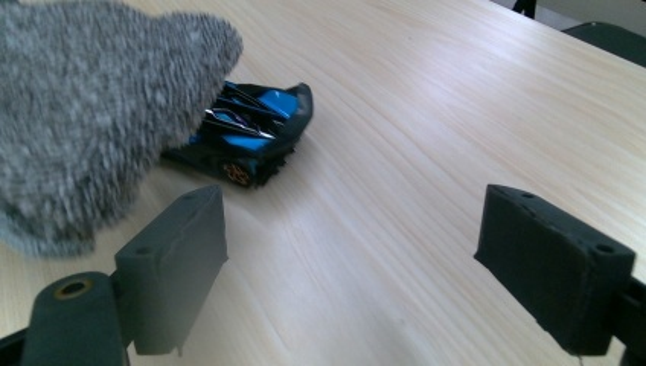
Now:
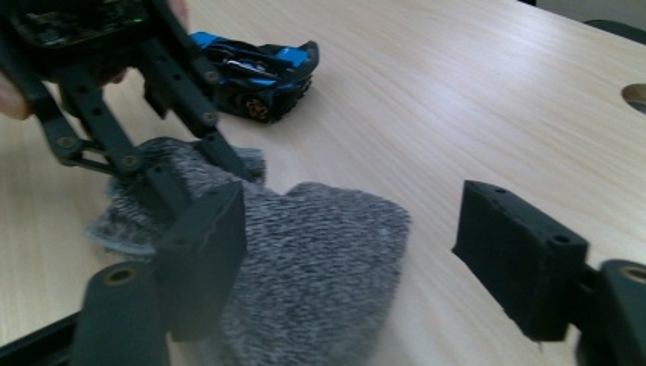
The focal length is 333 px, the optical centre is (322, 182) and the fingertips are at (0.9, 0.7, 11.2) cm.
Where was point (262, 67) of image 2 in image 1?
[243, 120]
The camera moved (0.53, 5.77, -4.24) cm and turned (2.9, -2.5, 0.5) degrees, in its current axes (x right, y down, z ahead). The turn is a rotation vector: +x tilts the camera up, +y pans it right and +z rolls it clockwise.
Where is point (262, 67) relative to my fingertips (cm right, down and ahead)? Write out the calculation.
In image 1: (243, 120)
Lens distortion: small
Without the rotation = (243, 120) rotated by (-2.9, 2.5, -0.5) degrees = (258, 138)
Disparity in y = 138 - 67 = 71 px
Pixels from centre = 138 - 182 = -44 px
Depth = (focal length * move down - pixels from centre * move ahead) / disparity = (333 * 5.77 - (-44) * (-4.24)) / 71 = (1921.41 - 186.56) / 71 = 1734.85 / 71 = 24.4 cm
Right of the camera = (x - centre x) * depth / focal length = (262 - 322) * 24.4 / 333 = -4.4 cm
Down from the camera = (y - centre y) * depth / focal length = (67 - 182) * 24.4 / 333 = -8.4 cm
From the fingertips = (right, down, depth) - fingertips = (-4.4, -8.4, 24.4) - (0.9, 0.7, 11.2) = (-5.3, -9.1, 13.2) cm
Between the fingers? no
